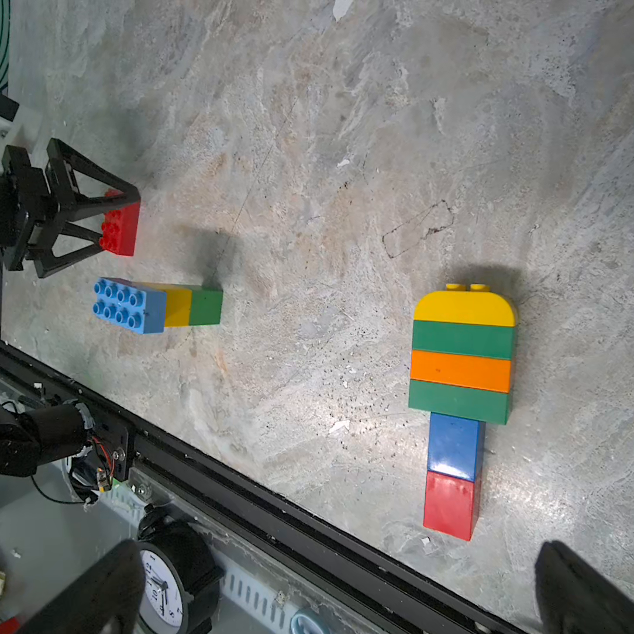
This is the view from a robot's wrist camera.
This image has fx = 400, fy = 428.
* **the green brick at (478, 405) left or right of hand:** Right.
* **the green brick at (478, 405) observed depth:** 25 cm.
* **L/R of the red lego brick at (450, 495) w.r.t. gripper:** Right.
